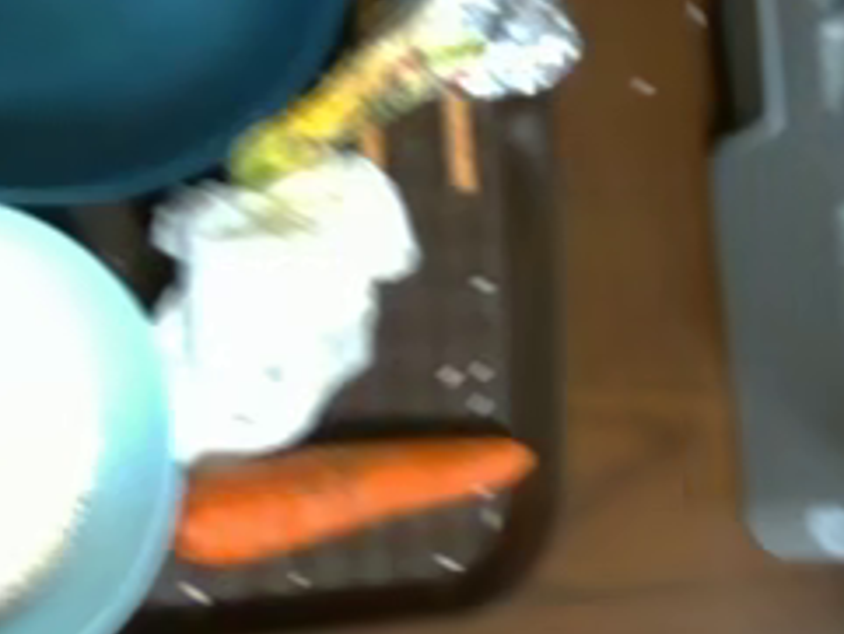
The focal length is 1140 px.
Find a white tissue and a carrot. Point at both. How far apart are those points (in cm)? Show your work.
White tissue: at (285, 250), depth ~ 33.9 cm
Carrot: at (267, 509), depth ~ 32.7 cm
Offset across the image ~ 7.5 cm
Depth offset = 33.9 - 32.7 = 1.2 cm
Distance = sqrt(offset across the image**2 + depth offset**2) = sqrt(7.5**2 + 1.2**2) = 7.6 cm
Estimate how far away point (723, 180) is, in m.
0.47
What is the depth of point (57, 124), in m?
0.32
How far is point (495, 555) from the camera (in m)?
0.40
